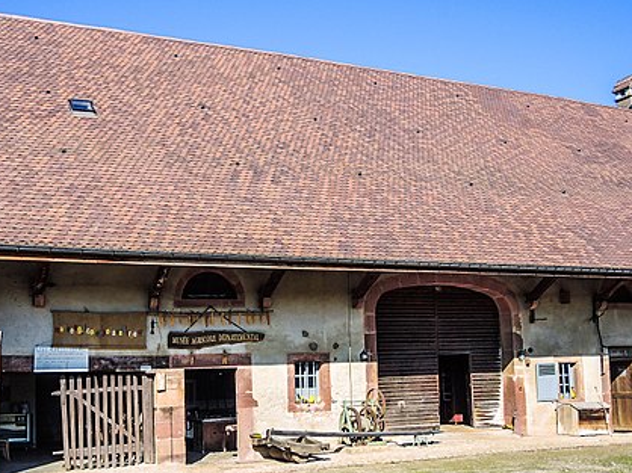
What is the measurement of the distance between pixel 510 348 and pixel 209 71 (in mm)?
9099

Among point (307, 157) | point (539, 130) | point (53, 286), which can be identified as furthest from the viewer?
point (539, 130)

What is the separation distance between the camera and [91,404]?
44.8 ft

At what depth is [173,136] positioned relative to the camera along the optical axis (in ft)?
53.0

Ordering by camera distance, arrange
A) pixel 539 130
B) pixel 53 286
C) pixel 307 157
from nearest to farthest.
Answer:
1. pixel 53 286
2. pixel 307 157
3. pixel 539 130

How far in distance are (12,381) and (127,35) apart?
857 centimetres

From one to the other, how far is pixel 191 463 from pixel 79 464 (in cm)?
189

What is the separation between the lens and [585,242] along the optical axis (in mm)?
17042

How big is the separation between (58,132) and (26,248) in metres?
3.73

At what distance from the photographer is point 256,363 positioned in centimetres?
1474

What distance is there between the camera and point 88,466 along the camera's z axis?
13.6 metres

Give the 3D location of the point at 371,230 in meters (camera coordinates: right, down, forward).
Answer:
(1.00, -0.11, 15.08)

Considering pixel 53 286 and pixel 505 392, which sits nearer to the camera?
pixel 53 286

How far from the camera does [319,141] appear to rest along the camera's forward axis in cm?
1754

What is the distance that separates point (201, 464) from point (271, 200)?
483 centimetres

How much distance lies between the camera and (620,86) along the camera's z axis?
26454 millimetres

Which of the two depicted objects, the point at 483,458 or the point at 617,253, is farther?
the point at 617,253

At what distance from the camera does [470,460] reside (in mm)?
13849

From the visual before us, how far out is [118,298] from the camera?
13.9m

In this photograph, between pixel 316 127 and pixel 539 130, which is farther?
pixel 539 130

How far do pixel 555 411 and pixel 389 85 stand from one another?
29.8 ft

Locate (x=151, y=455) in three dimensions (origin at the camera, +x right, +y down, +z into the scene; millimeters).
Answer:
(-2792, 3730, 13966)

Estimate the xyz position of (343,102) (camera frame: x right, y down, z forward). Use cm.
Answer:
(66, -315, 1967)
